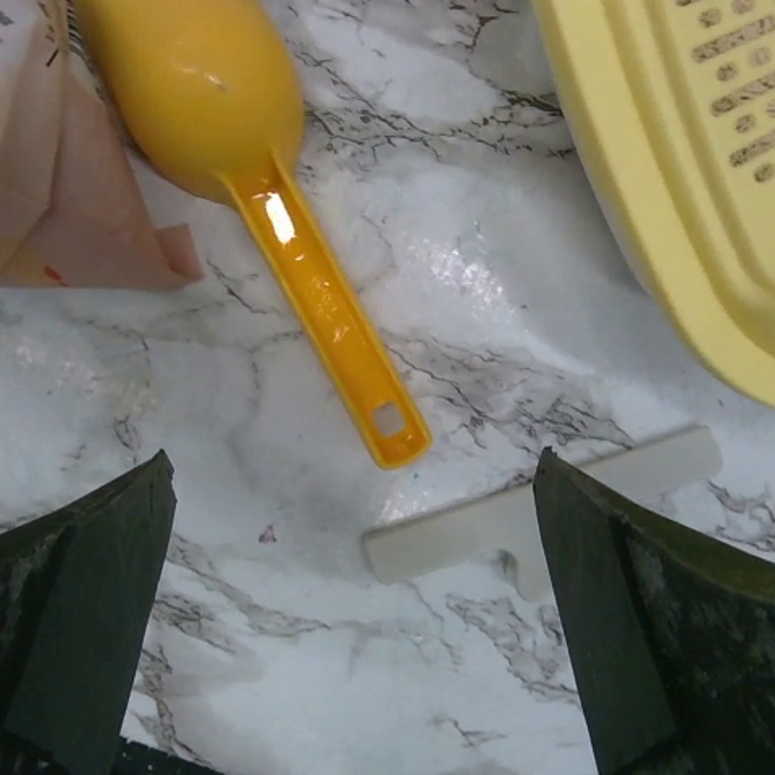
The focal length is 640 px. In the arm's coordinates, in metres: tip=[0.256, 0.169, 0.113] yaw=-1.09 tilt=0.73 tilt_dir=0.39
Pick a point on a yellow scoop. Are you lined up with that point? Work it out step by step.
Yellow scoop: pixel (201, 73)
Going straight down, the gripper lands at: (342, 413)
Offset right in the picture: about -0.041 m
Offset up in the picture: about 0.109 m
Picture right, in the arm's axes = (cos(yaw), sin(yaw)) = (cos(-1.09), sin(-1.09)) = (0.462, -0.887)
Picture up, in the arm's axes = (-sin(yaw), cos(yaw)) = (0.887, 0.462)
Move = offset right * picture right + offset up * picture up = -0.041 * (0.462, -0.887) + 0.109 * (0.887, 0.462) = (0.078, 0.087) m
Goal = tip + move = (0.256, 0.169) + (0.078, 0.087) = (0.334, 0.256) m
Distance to move = sqrt(0.078^2 + 0.087^2) = 0.117 m
Lined up (within 0.02 m)? 0.117 >= 0.02, so no
